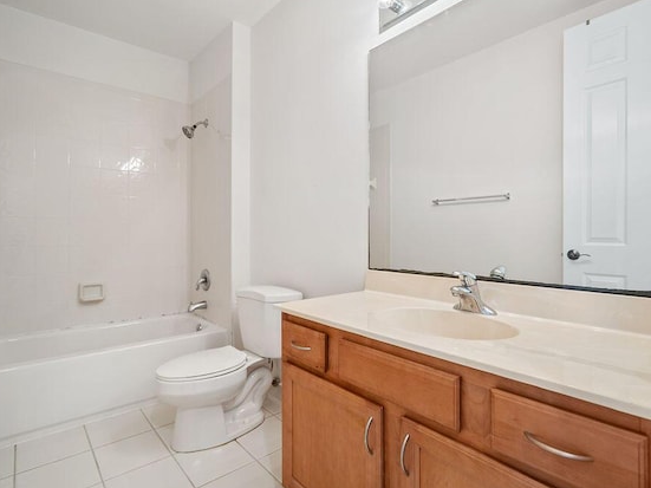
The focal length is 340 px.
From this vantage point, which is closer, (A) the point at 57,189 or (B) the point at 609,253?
(B) the point at 609,253

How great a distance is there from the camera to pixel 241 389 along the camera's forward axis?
1862 mm

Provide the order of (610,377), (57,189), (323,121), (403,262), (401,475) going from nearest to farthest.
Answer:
1. (610,377)
2. (401,475)
3. (403,262)
4. (323,121)
5. (57,189)

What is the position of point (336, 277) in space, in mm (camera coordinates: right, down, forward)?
(52, 174, 1776)

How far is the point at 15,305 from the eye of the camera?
2133mm

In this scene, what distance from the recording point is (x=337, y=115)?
1.76 meters

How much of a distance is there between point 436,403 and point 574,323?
0.54m

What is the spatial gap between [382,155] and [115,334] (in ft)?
7.45

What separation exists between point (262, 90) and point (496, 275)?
1.86 m

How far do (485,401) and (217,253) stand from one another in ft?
6.87

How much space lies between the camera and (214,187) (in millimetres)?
2532

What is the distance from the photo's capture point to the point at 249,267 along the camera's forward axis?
2386 millimetres

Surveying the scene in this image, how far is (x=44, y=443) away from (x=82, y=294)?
1016 millimetres

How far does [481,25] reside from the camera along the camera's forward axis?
127 cm

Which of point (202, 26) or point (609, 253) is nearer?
point (609, 253)

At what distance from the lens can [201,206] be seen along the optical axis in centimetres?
272

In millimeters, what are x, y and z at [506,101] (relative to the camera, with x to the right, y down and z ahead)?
(623, -495, 1200)

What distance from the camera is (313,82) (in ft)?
6.17

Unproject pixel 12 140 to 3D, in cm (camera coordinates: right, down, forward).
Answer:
(-206, -68, 212)

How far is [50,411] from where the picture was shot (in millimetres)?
1720

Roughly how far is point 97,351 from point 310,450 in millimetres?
1455

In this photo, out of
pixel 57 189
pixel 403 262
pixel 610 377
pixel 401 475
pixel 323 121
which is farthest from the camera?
pixel 57 189

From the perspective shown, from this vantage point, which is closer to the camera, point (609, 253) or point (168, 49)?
point (609, 253)
